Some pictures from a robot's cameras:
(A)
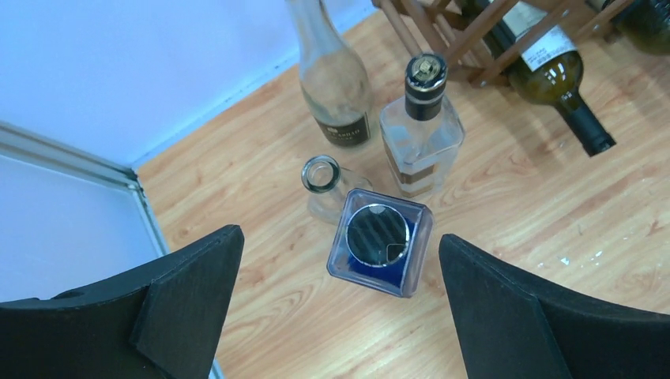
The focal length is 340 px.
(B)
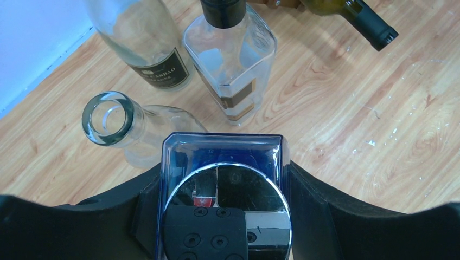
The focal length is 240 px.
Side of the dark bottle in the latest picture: right.
